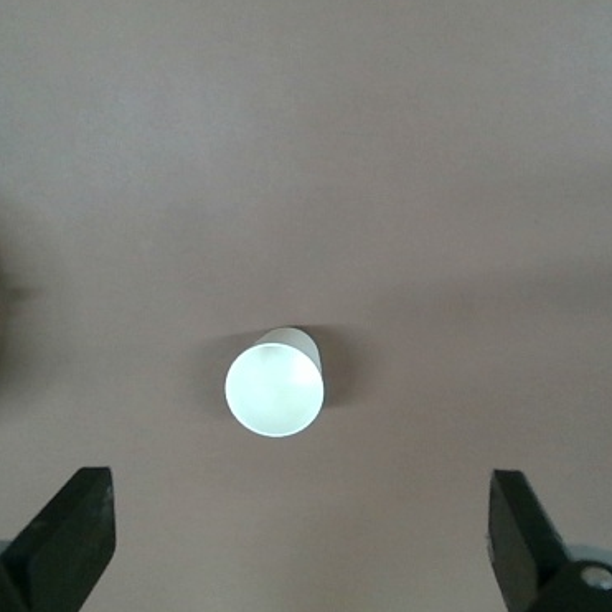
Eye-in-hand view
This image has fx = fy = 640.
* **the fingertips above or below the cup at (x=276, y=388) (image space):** Below
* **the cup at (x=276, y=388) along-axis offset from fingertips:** 34 centimetres
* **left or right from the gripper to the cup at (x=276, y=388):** Left
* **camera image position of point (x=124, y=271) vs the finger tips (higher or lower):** Higher
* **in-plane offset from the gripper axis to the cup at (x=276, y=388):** Left by 4 centimetres / down by 7 centimetres
